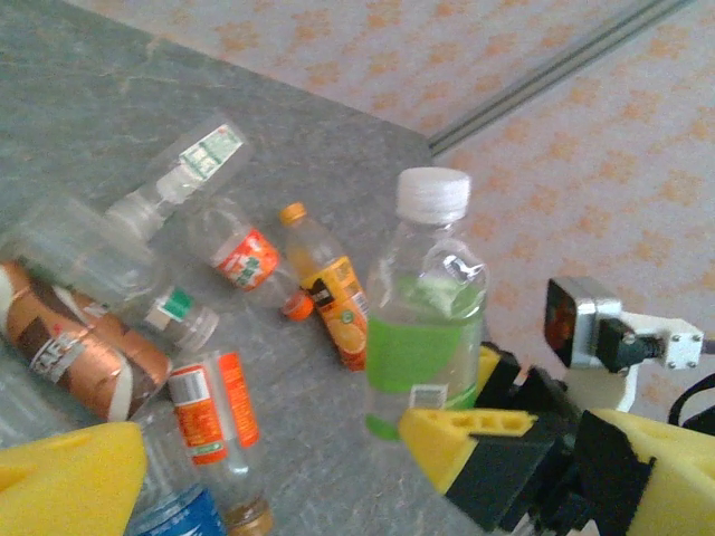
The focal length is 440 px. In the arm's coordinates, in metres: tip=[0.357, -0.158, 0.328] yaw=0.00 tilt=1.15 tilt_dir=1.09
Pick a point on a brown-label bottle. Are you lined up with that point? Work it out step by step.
Brown-label bottle: at (75, 345)
Where the gripper would land if lowered straight down: (25, 481)
Offset right in the picture ≈ -0.007 m (measured parallel to the ground, though from here the point appears right of the landing spot)
Offset up in the picture ≈ 0.080 m
Picture right, in the arm's axes = (cos(yaw), sin(yaw)) = (cos(0.00), sin(0.00)) = (1.000, 0.000)
Picture up, in the arm's axes = (-sin(yaw), cos(yaw)) = (0.000, 1.000)
Move = offset right · picture right + offset up · picture up = -0.007 · (1.000, 0.000) + 0.080 · (0.000, 1.000) = (-0.007, 0.080) m
Goal = tip + move = (0.357, -0.158) + (-0.007, 0.080) = (0.350, -0.078) m
Length of the move = √((-0.007)² + 0.080²) = 0.080 m
Lined up (within 0.02 m)? 0.080 ≥ 0.02, so no
